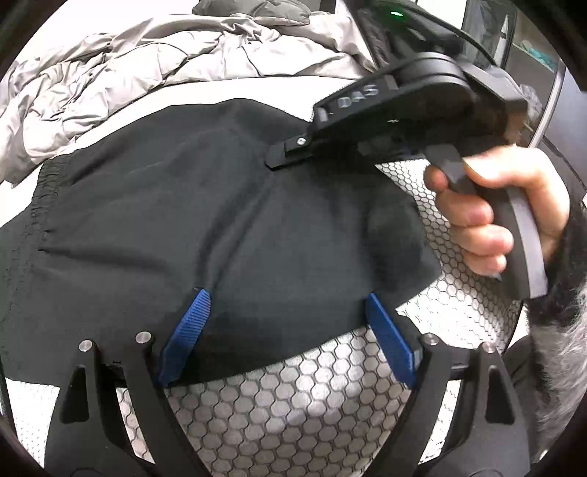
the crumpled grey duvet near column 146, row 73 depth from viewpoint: 346 mm.
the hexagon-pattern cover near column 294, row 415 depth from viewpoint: 96 mm.
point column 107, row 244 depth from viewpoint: 131 mm.
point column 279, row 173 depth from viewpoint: 186 mm.
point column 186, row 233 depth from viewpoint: 150 mm.
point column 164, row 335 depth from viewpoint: 72 mm.
